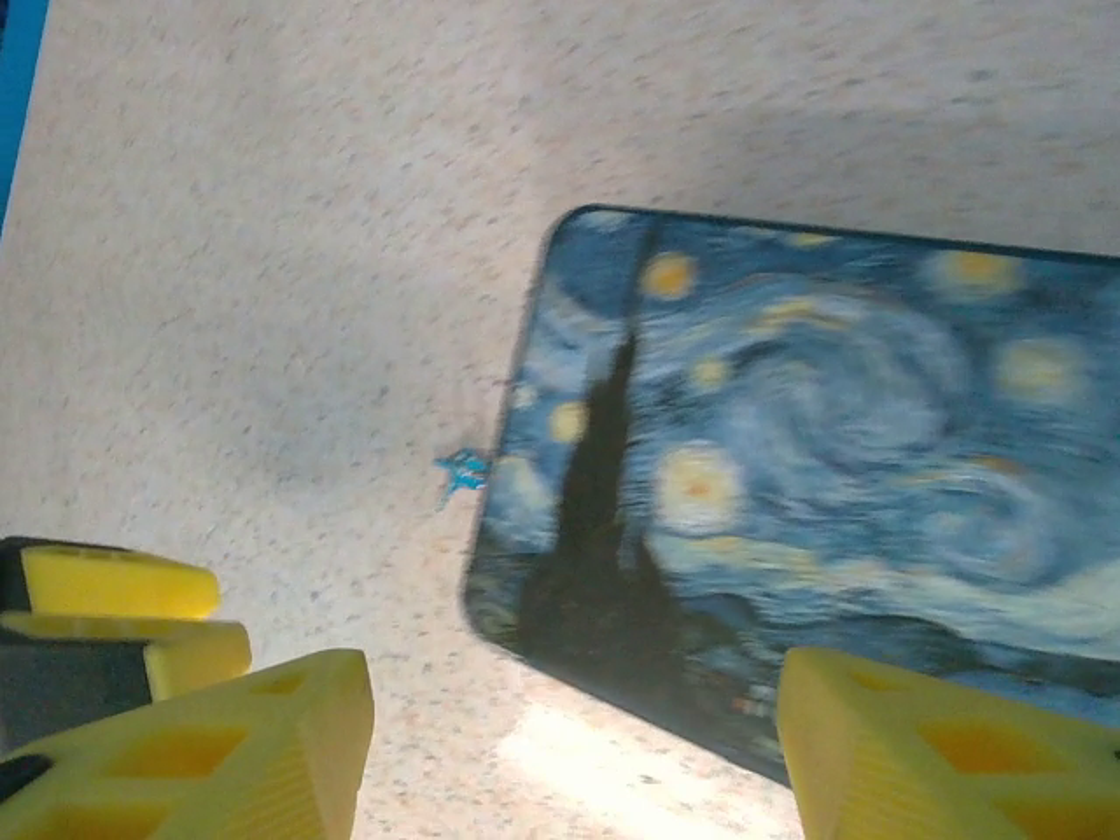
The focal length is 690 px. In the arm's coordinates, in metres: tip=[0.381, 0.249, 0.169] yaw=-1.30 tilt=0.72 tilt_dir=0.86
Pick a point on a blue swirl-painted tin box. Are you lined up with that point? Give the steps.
Blue swirl-painted tin box: at (788, 436)
Going straight down, the gripper lands at: (723, 605)
Offset right in the image ≈ 0.017 m
Offset up in the image ≈ 0.040 m
Image right, in the arm's axes = (cos(yaw), sin(yaw)) = (cos(-1.30), sin(-1.30)) = (0.267, -0.964)
Image up, in the arm's axes = (-sin(yaw), cos(yaw)) = (0.964, 0.267)
Move = offset right · image right + offset up · image up = 0.017 · (0.267, -0.964) + 0.040 · (0.964, 0.267) = (0.043, -0.006) m
Target = tip + move = (0.381, 0.249) + (0.043, -0.006) = (0.424, 0.243) m
Length of the move = √(0.043² + (-0.006)²) = 0.043 m
Lined up (within 0.02 m)? 0.043 ≥ 0.02, so no
